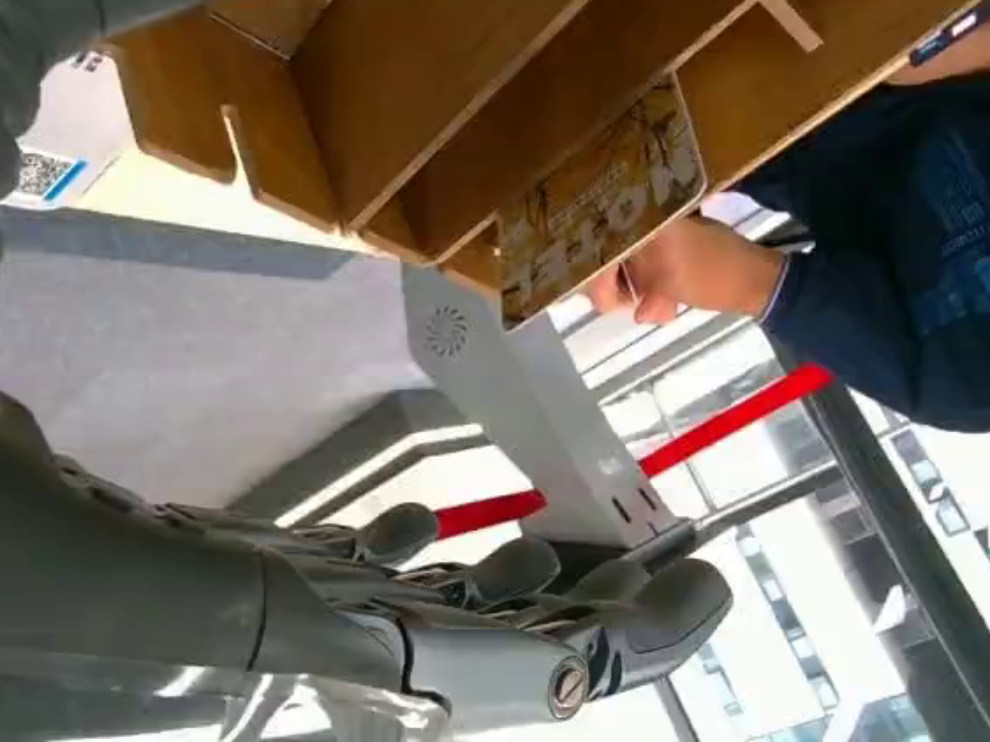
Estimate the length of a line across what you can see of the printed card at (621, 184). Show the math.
True size ≈ 5.1 cm
Edge pixels: (500, 284), (689, 129)
Size in the image = sqrt((689 - 500)^2 + (284 - 129)^2) = 244 px
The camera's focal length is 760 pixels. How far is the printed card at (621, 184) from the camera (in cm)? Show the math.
Distance from the camera = focal length * true size / size in the image = 760 * 5.1 / 244 = 15.9 cm
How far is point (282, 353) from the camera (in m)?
2.26
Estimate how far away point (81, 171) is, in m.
0.23
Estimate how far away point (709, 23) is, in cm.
14.7
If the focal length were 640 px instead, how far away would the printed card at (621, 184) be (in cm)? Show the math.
Distance from the camera = focal length * true size / size in the image = 640 * 5.1 / 244 = 13.4 cm
